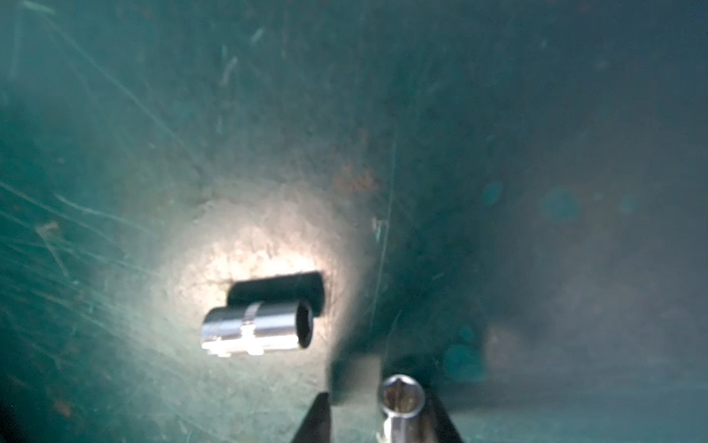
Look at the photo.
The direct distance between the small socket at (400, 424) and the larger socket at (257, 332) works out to 1.7 in.
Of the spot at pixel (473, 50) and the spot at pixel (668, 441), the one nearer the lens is the spot at pixel (473, 50).
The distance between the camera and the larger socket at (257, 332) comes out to 3.1 in.
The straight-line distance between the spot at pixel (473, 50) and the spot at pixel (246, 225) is 2.4 in.
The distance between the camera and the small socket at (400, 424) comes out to 3.2 in.
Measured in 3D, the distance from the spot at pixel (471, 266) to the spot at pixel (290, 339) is 1.8 in.
